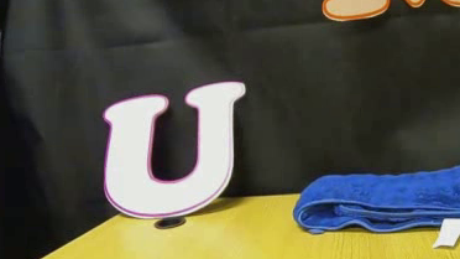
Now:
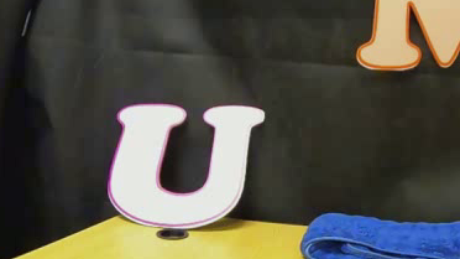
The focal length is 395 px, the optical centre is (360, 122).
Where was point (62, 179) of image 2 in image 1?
[61, 187]
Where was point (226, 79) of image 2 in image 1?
[201, 59]
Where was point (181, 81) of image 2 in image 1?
[157, 69]
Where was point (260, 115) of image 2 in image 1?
[240, 89]
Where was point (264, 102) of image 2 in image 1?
[242, 74]
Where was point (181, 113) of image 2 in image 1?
[162, 101]
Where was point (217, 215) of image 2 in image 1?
[211, 195]
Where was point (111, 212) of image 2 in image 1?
[111, 211]
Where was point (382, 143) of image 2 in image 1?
[367, 96]
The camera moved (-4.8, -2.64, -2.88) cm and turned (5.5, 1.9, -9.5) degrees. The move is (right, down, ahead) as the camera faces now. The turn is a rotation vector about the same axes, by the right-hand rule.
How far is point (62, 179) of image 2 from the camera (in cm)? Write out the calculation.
Match in image 1: (61, 187)
Lens distortion: too large to triangulate
Depth ≈ 63.1 cm
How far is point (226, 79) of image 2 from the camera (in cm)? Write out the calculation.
Match in image 1: (201, 59)
Lens distortion: too large to triangulate
Depth ≈ 74.3 cm
